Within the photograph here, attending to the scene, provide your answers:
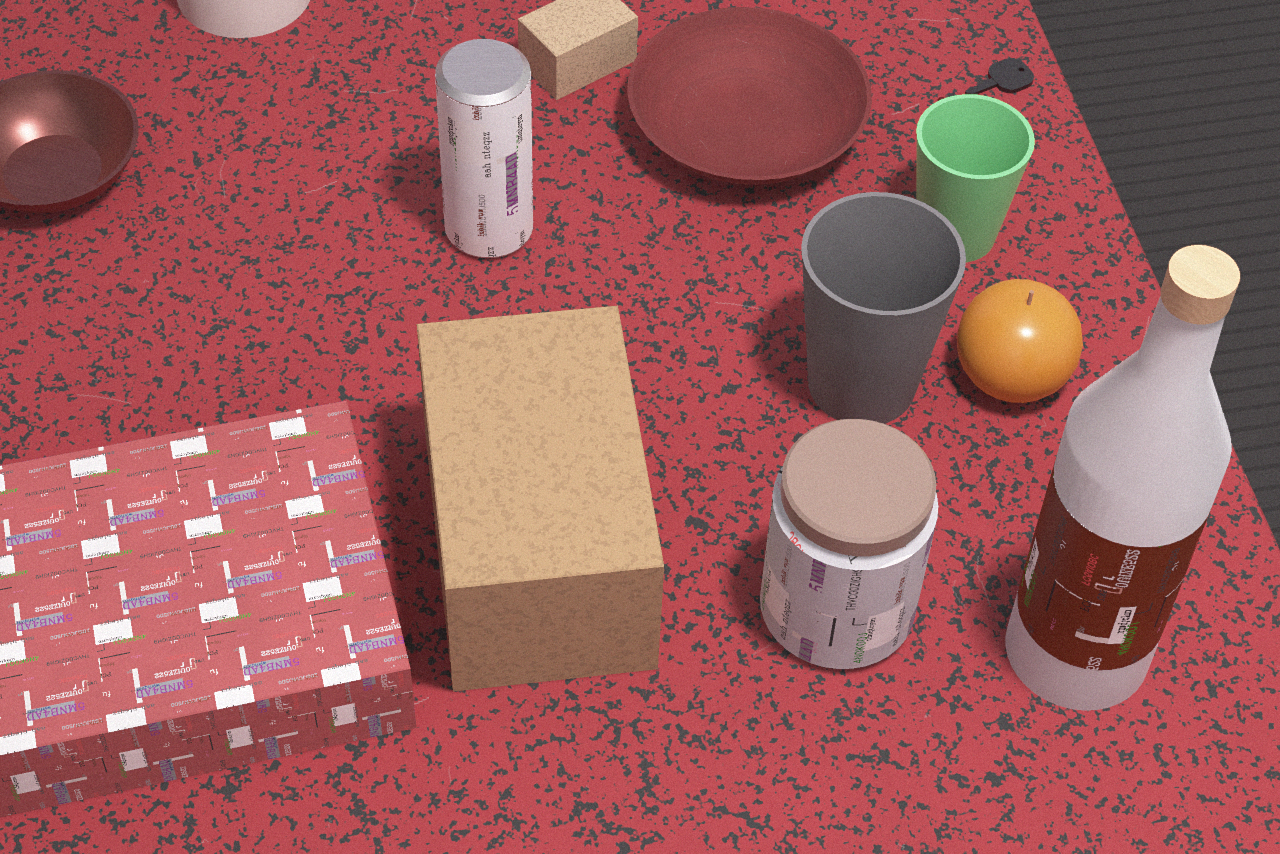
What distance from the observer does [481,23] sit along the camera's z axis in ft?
4.87

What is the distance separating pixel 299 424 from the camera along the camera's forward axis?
1.21 metres

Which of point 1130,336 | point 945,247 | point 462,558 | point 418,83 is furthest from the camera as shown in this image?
point 418,83

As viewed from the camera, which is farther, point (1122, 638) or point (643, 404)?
point (643, 404)

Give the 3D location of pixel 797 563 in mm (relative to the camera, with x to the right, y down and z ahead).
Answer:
(78, 68, 1130)

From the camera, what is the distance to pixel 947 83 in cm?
146.1

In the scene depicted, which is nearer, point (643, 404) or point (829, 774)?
point (829, 774)

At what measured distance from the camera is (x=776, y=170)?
140.4 cm

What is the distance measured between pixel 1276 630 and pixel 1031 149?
12.06 inches

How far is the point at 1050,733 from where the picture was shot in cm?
117.3

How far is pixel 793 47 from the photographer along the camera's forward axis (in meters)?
1.45

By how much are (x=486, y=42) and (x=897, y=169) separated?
0.936 ft

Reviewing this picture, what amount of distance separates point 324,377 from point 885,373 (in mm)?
319

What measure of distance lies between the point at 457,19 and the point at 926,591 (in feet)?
1.69

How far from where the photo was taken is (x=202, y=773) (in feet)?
3.76

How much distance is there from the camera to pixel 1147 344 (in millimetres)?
1001

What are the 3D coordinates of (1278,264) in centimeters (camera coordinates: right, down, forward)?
(72.1, -18.4, 257.9)
